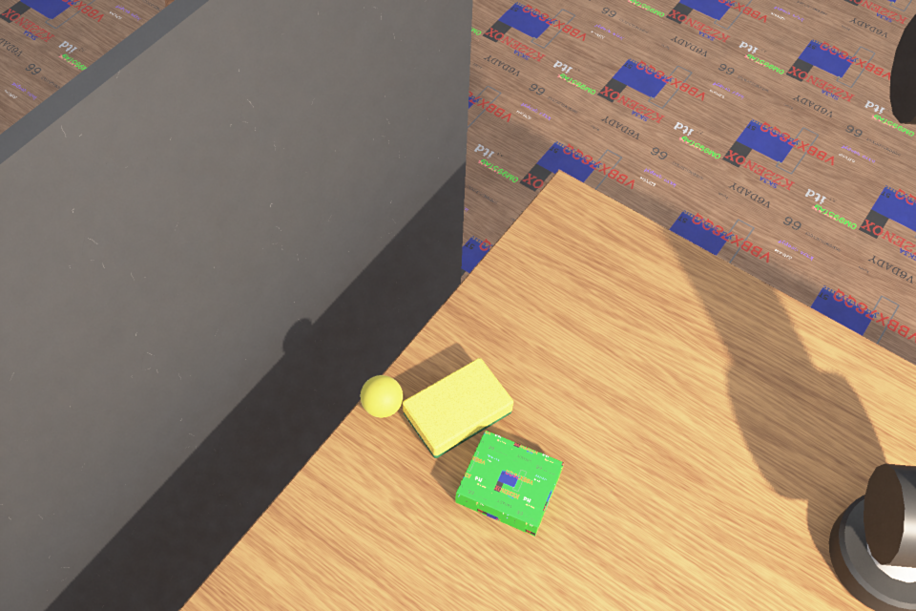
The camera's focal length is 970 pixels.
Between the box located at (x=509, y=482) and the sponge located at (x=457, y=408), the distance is 3.7 inches.
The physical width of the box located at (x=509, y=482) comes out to 3.3 inches.
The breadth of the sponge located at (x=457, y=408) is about 2.6 inches.
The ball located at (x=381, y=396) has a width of 1.6 inches.
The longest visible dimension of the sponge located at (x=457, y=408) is 3.9 inches.
